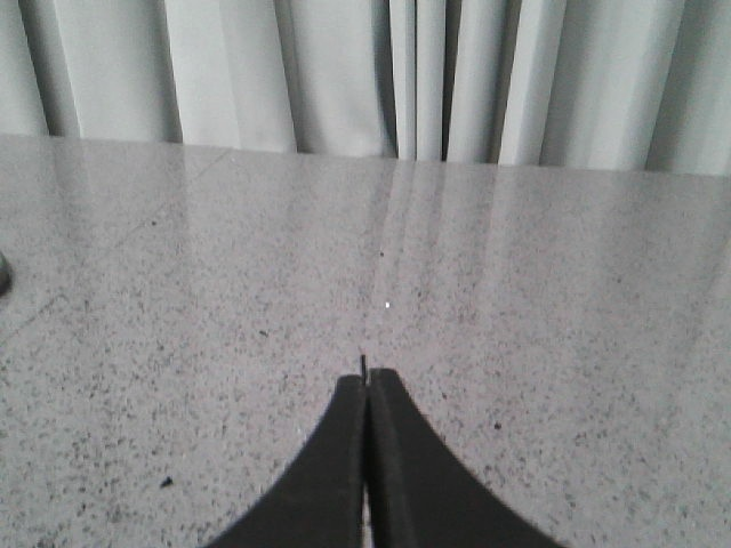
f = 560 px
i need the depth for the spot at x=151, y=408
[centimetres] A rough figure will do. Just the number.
24

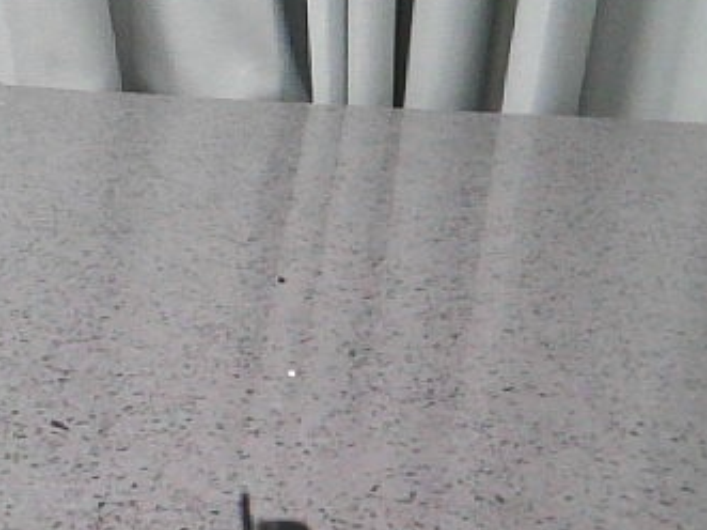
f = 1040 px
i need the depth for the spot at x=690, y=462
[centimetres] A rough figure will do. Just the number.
29

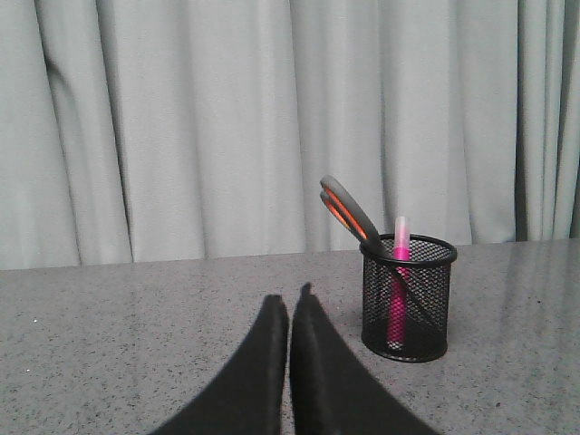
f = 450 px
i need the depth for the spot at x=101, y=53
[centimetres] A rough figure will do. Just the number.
60

